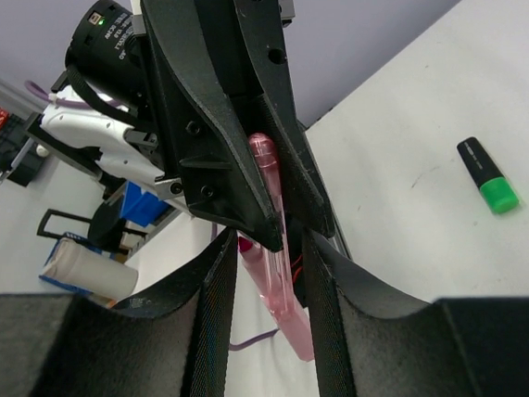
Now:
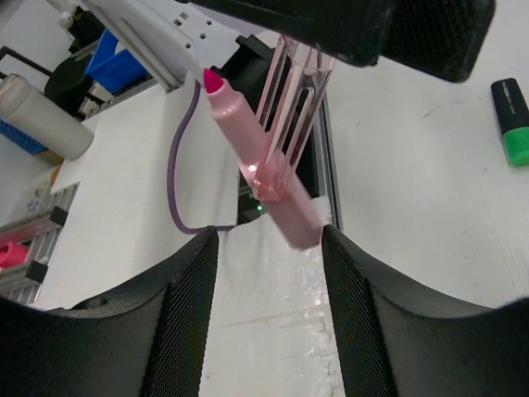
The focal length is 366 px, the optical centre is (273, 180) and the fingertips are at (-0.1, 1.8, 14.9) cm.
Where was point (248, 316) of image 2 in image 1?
out of view
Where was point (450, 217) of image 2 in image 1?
[459, 274]
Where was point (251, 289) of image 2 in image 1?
[306, 389]
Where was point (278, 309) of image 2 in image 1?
out of view
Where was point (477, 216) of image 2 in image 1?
[482, 268]
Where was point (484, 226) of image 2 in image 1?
[491, 276]
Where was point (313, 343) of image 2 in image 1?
out of view
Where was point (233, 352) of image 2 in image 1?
out of view
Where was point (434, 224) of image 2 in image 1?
[448, 285]
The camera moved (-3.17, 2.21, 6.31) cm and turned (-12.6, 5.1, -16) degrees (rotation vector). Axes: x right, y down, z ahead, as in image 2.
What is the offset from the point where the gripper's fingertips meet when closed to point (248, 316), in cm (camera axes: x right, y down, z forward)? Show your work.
Match in image 1: out of view, so can't triangulate
Depth by eye: about 38.0 cm
Right of the camera = (x - centre x) * depth / focal length = (248 - 273) * 38.0 / 366 = -2.6 cm
Down from the camera = (y - centre y) * depth / focal length = (316 - 180) * 38.0 / 366 = 14.1 cm
From the fingertips = (right, down, depth) - fingertips = (-2.6, 14.1, 38.0) - (-0.1, 1.8, 14.9) = (-2.5, 12.3, 23.1) cm
Between the fingers? no
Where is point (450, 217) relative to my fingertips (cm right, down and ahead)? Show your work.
Match in image 1: (459, 274)
Lens distortion: small
With the camera's turn undone = (459, 274) rotated by (12.6, -5.1, 16) degrees = (394, 230)
Shift in x = 394 - 450 = -56 px
Pixels from centre = 394 - 273 = 121 px
Depth = (focal length * move right - pixels from centre * move ahead) / shift = (366 * (-3.17) - 121 * 6.31) / (-56) = (-1160.22 - 763.51) / (-56) = -1923.73 / (-56) = 34.4 cm
Right of the camera: about 16.8 cm
Down from the camera: about 3.5 cm
From the fingertips = (right, down, depth) - fingertips = (16.8, 3.5, 34.4) - (-0.1, 1.8, 14.9) = (16.9, 1.7, 19.5) cm
Between the fingers? no
